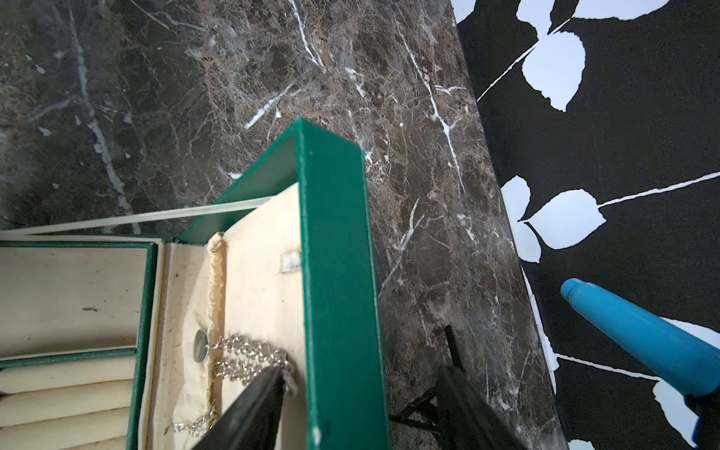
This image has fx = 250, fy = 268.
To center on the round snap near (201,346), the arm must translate left.
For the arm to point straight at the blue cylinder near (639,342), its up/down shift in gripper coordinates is 5.8cm down.
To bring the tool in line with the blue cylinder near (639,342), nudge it right.
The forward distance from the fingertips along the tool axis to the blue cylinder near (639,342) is 6.6cm.
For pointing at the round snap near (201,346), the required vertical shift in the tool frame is down.
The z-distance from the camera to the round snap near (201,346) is 15.1cm.
